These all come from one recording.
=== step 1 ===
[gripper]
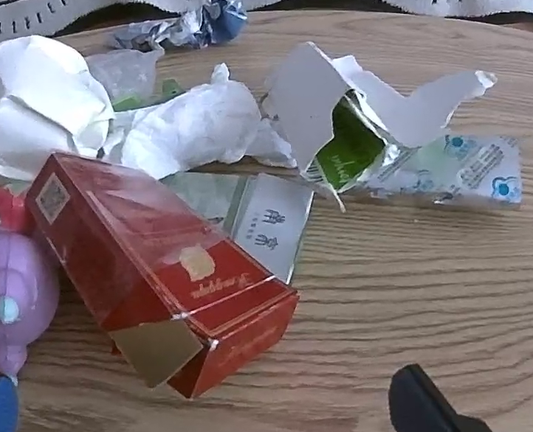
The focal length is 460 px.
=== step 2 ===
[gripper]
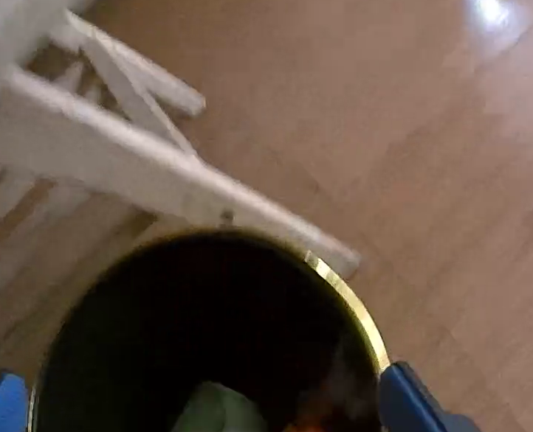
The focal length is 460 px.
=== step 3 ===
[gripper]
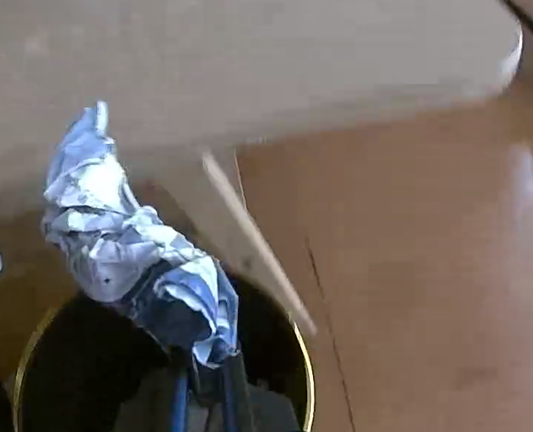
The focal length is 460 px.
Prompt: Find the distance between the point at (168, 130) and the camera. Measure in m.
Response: 0.213 meters

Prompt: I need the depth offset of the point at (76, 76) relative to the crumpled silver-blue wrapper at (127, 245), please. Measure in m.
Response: 0.147 meters

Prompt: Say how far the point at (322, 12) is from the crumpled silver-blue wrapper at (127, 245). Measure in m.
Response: 0.230 meters

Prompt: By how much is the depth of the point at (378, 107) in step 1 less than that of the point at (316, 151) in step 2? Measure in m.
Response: 0.413 meters

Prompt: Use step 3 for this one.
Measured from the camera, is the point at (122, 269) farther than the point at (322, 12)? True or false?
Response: False

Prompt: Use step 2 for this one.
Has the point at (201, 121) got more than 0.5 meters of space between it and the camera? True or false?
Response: True

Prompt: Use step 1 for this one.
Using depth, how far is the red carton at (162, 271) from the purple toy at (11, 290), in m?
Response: 0.056 meters

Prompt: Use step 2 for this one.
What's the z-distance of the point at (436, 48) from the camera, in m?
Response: 0.621 meters

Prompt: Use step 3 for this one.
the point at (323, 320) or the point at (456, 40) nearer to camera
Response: The point at (456, 40)

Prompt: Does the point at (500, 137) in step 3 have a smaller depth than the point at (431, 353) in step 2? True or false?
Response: False

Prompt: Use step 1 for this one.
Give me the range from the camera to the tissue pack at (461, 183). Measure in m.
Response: 0.196 meters

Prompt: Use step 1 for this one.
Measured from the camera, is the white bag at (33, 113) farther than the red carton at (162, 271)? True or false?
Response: True

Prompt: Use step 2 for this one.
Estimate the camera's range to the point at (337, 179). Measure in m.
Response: 0.581 meters

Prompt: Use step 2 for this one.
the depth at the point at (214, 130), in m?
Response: 0.703 meters

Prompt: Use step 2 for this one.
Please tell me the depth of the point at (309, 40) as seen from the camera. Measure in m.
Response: 0.721 meters

